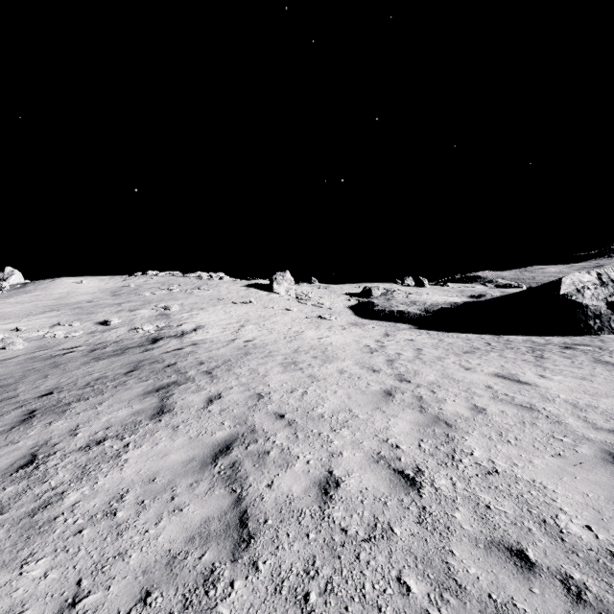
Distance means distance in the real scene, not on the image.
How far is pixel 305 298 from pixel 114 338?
2232 centimetres

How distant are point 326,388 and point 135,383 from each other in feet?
17.9

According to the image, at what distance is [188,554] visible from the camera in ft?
10.1

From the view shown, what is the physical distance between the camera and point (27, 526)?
140 inches

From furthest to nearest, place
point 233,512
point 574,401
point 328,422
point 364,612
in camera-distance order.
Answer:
point 574,401 → point 328,422 → point 233,512 → point 364,612

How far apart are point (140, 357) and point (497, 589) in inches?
509

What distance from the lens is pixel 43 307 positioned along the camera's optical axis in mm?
25266

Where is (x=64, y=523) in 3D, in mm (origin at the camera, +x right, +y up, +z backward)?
(-2820, -2519, -3574)

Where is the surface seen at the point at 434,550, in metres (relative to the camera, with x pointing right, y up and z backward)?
(1.23, -2.35, -2.97)

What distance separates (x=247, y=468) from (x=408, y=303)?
30686 millimetres

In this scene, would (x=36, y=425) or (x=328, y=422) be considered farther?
(x=36, y=425)

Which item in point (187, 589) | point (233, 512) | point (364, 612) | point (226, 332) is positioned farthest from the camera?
point (226, 332)

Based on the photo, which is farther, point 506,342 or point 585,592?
point 506,342

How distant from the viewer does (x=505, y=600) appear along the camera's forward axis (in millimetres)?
2459

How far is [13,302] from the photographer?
28.3m

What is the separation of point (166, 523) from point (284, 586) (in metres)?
1.62

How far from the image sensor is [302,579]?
275cm

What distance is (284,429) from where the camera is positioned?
5590 mm

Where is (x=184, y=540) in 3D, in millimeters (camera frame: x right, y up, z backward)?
(-1296, -2475, -3252)

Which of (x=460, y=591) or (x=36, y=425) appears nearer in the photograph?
(x=460, y=591)

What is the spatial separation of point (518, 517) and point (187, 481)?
4.05 m

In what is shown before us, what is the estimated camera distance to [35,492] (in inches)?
163

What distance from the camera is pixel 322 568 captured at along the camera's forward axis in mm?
2848
